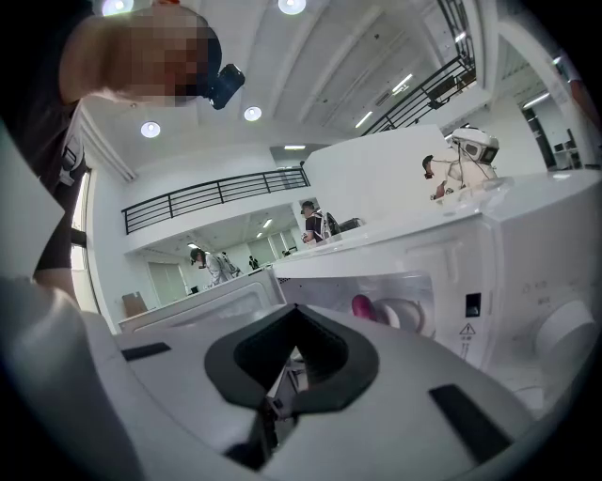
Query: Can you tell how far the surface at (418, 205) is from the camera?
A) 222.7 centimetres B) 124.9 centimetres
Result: A)
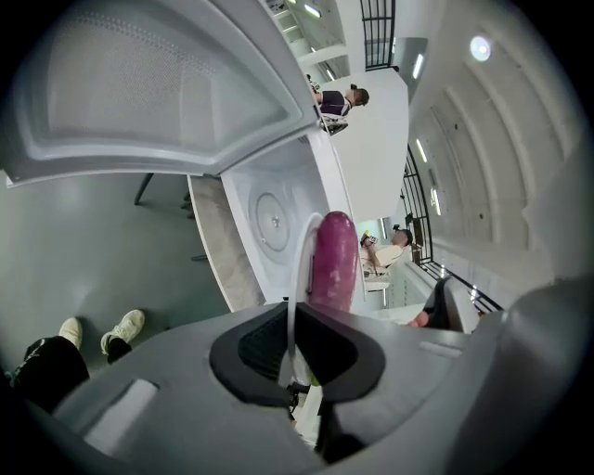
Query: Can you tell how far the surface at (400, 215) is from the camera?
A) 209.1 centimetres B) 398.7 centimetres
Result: B)
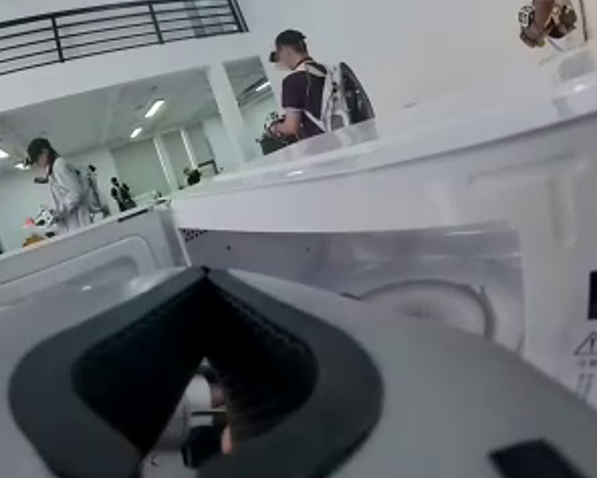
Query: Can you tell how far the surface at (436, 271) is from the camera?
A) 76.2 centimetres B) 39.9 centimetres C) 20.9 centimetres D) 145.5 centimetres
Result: B)
